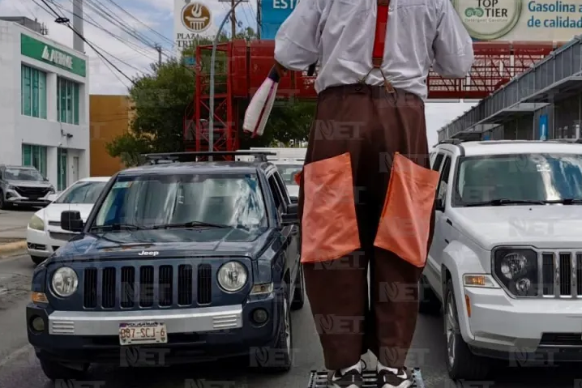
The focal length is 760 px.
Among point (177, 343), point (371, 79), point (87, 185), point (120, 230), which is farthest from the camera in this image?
point (87, 185)

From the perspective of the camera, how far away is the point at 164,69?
4268cm

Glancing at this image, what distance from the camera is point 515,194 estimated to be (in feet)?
20.3

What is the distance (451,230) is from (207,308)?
202 cm

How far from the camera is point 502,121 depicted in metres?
30.8

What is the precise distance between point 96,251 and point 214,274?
845 mm

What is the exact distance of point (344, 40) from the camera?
272 cm

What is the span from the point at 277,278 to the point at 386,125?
119 inches

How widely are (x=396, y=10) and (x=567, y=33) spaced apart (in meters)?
33.4

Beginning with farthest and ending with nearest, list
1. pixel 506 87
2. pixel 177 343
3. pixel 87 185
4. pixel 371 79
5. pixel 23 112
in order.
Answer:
pixel 23 112
pixel 506 87
pixel 87 185
pixel 177 343
pixel 371 79

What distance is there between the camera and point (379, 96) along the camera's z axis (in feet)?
8.83

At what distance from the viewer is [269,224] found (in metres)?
6.33

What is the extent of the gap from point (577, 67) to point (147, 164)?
16005 mm

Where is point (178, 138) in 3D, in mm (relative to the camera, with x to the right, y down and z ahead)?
(-6041, -3067, 42300)

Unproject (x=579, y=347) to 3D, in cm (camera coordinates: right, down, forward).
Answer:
(181, 97, 467)

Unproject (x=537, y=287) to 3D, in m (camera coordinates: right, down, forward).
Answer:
(1.58, 0.60, 4.79)

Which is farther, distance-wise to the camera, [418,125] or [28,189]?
[28,189]

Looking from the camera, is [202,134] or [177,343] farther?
[202,134]

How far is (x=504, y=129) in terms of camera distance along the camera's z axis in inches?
1236

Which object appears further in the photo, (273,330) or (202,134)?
(202,134)

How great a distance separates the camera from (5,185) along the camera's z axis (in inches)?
1166

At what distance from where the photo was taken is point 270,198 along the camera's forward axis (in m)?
6.62

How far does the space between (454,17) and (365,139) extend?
2.04ft
